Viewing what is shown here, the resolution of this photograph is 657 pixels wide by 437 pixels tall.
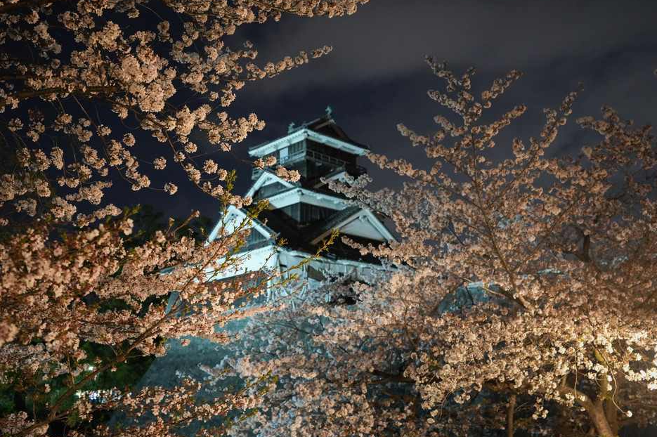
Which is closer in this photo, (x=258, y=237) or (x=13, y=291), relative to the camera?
(x=13, y=291)

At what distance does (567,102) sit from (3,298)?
8542 millimetres

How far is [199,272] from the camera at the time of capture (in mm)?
4833

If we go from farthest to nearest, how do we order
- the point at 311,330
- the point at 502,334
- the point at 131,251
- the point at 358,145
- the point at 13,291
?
the point at 358,145 > the point at 311,330 > the point at 502,334 > the point at 131,251 > the point at 13,291

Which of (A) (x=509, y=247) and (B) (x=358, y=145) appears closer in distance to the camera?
(A) (x=509, y=247)

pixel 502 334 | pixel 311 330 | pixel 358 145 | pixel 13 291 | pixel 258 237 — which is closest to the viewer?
pixel 13 291

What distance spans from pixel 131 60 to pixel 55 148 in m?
1.98

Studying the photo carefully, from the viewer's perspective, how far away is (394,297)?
1121 cm

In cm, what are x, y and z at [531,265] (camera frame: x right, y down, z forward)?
(490, 113, 1160)

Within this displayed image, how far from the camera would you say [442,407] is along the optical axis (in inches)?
421

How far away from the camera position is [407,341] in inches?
467

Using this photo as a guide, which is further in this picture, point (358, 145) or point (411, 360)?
point (358, 145)

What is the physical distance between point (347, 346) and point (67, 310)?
7.94 metres

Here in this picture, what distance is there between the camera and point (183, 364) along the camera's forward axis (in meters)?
19.6

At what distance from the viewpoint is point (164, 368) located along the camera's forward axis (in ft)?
66.3

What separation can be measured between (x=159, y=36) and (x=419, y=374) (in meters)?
7.88

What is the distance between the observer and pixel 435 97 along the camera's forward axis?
846cm

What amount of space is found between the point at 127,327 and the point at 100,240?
2939 millimetres

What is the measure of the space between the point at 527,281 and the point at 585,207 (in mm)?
2385

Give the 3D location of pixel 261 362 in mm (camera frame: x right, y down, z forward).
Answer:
(-1569, 3394, 11235)

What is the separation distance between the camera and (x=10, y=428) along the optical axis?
695 centimetres

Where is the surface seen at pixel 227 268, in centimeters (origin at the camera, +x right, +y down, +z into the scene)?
(-109, 53, 515)

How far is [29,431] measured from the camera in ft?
14.4
